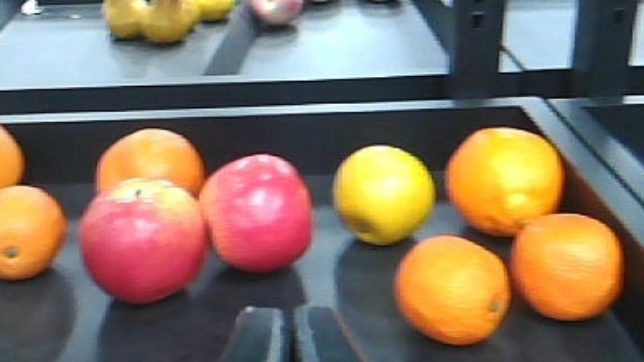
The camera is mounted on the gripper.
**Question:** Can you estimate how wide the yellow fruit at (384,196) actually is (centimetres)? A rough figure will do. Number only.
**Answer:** 8

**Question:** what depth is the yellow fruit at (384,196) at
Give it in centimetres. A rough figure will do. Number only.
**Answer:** 66

